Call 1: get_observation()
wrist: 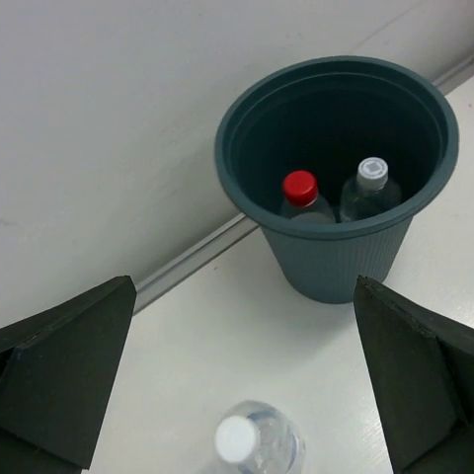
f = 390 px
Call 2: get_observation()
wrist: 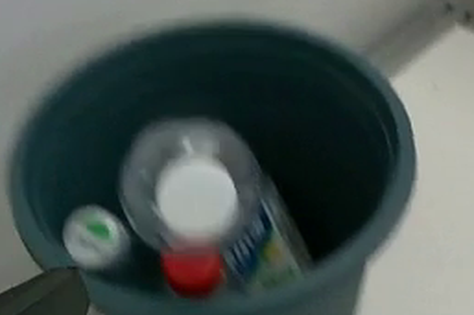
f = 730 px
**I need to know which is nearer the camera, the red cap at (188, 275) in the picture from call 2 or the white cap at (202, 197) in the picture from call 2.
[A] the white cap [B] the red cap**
[A]

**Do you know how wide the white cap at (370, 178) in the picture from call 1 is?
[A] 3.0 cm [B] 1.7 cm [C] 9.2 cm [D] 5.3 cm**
[A]

